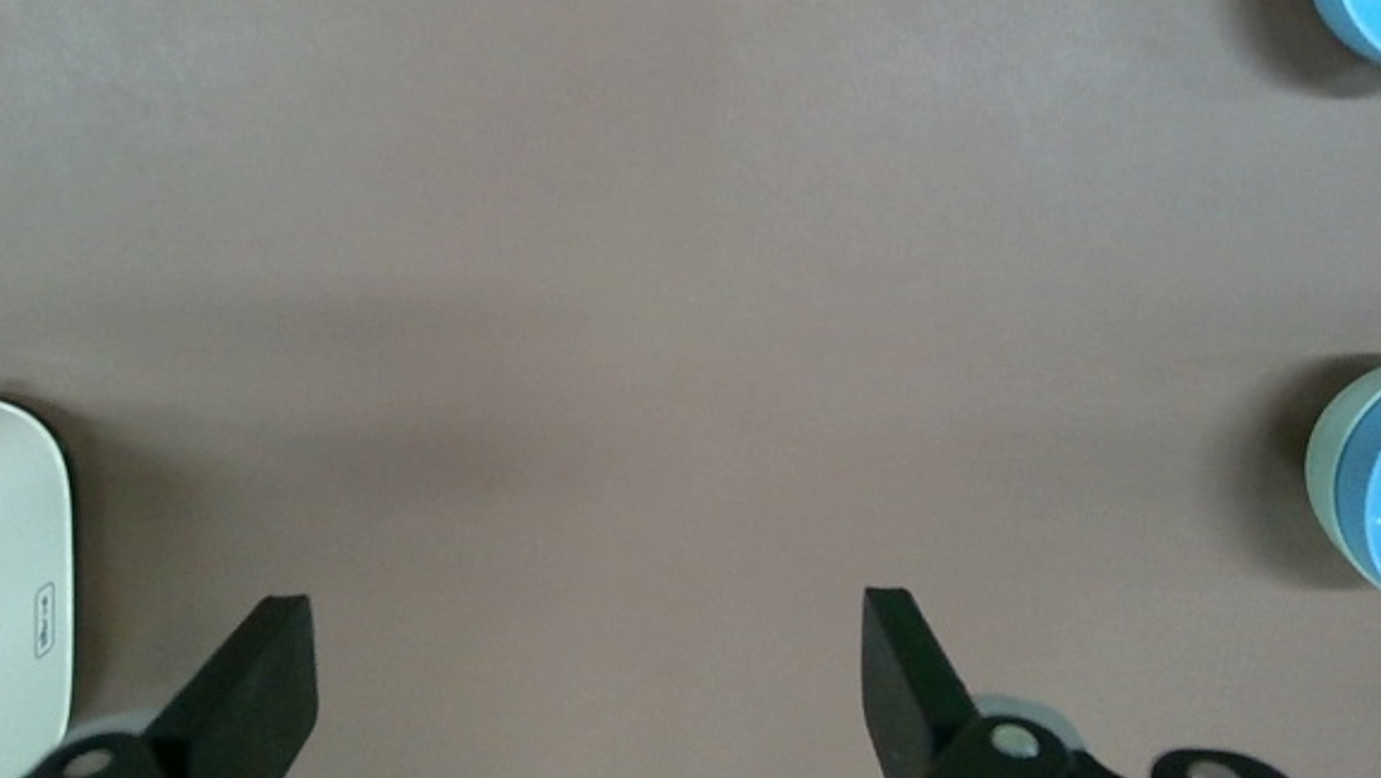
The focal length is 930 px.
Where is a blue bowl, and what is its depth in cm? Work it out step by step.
Location: (1375, 463)
Opposite edges: (1372, 405), (1372, 580)
Apparent span = 580 - 405 = 175 px
Physical span: about 8.7 cm
Distance = focal length * physical span / apparent span = 930 * 8.7 / 175 = 46.2 cm
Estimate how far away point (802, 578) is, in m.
0.537
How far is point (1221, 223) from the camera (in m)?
0.509
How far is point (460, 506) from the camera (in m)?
0.537
